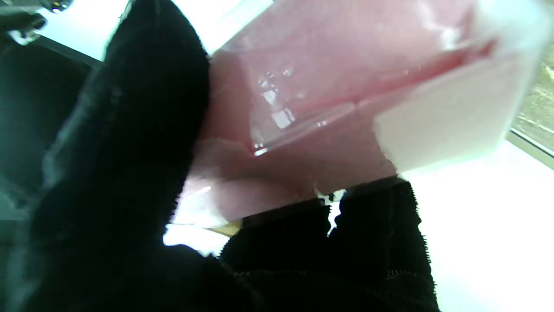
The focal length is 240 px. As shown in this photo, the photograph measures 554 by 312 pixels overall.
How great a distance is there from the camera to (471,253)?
44.1 centimetres

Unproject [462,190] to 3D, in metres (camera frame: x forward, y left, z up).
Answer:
(0.478, -0.370, -0.063)

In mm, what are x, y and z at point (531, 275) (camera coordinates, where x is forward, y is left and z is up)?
(381, -416, -192)

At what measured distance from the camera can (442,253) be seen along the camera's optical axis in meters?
0.470

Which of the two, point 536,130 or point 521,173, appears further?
point 521,173

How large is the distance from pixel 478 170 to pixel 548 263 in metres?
0.180

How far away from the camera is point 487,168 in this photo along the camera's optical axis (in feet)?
1.504

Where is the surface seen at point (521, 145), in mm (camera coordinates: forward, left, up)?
(424, -440, 26)

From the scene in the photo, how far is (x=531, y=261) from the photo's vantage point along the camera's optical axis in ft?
1.268

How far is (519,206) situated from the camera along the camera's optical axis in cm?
41.5

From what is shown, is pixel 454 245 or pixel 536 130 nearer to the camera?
pixel 536 130

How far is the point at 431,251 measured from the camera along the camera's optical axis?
0.481 meters

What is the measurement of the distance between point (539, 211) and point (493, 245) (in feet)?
0.300

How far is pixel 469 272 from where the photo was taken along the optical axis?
435mm

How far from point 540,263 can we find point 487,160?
19.1 centimetres

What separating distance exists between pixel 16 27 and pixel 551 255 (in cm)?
68.7

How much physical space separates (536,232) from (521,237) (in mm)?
22

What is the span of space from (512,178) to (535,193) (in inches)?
1.52

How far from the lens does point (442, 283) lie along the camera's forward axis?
45.4 cm

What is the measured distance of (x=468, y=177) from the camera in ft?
1.563
